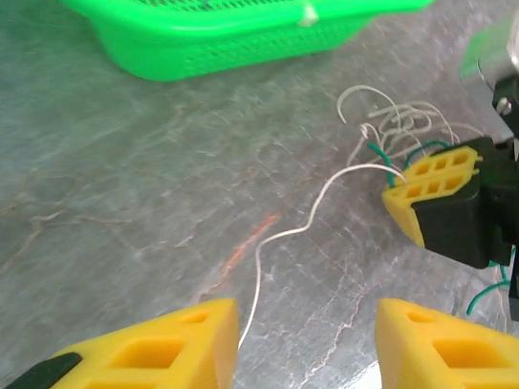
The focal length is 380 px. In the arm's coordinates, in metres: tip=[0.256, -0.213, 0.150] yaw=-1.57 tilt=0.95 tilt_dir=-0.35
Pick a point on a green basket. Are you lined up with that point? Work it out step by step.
Green basket: pixel (168, 15)
Where the gripper would land if it went straight down: (202, 331)
Offset right in the image ≈ -0.044 m
Offset up in the image ≈ 0.121 m
Image right, in the arm's axes = (cos(yaw), sin(yaw)) = (cos(-1.57), sin(-1.57)) = (0.001, -1.000)
Image up, in the arm's axes = (-sin(yaw), cos(yaw)) = (1.000, 0.001)
Move = offset right × image right + offset up × image up = -0.044 × (0.001, -1.000) + 0.121 × (1.000, 0.001) = (0.121, 0.044) m
Target = tip + move = (0.256, -0.213) + (0.121, 0.044) = (0.377, -0.169) m
Length of the move = √(0.121² + 0.044²) = 0.129 m
Lined up (within 0.02 m)? 0.129 ≥ 0.02, so no
